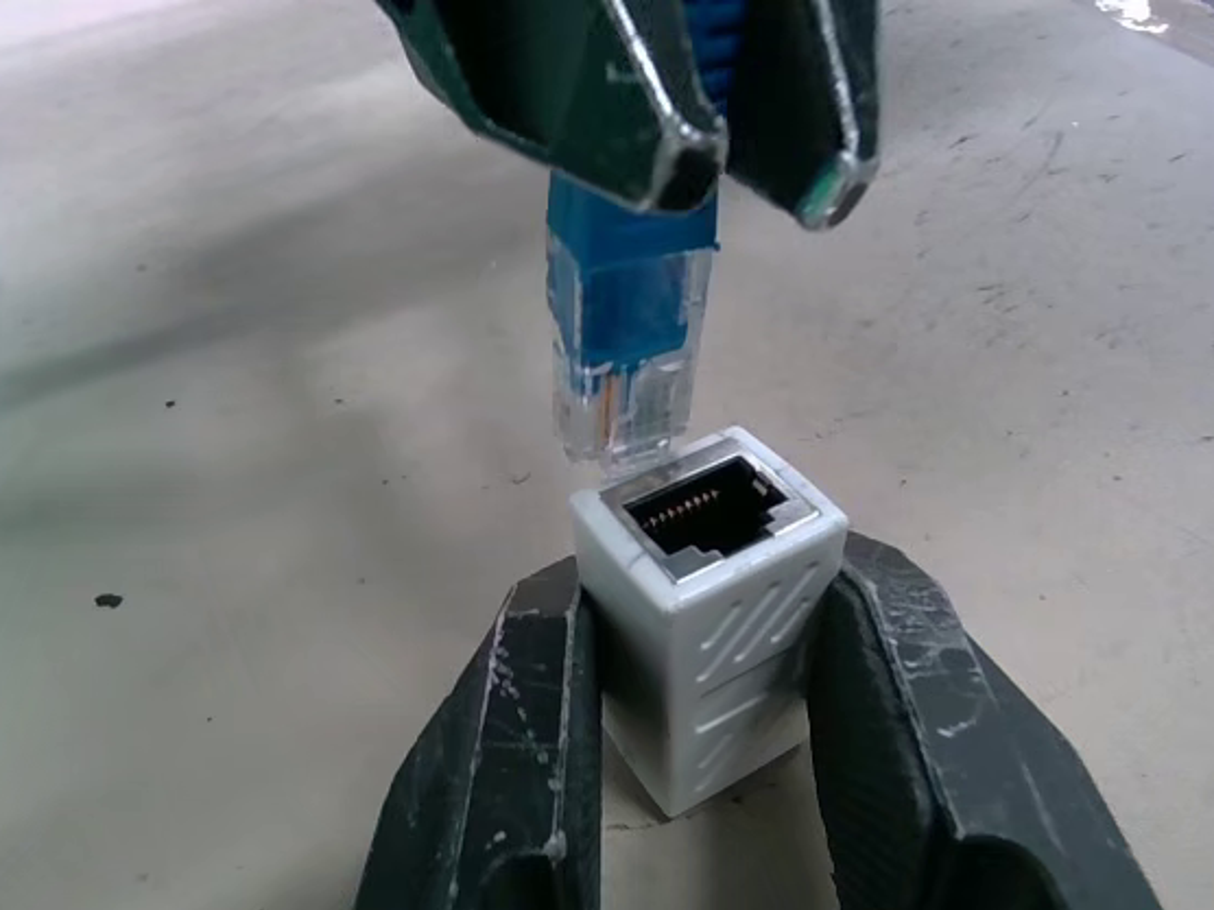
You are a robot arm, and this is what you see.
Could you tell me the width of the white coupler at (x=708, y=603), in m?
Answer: Roughly 0.024 m
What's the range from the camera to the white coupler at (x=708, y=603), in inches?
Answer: Roughly 2.8 in
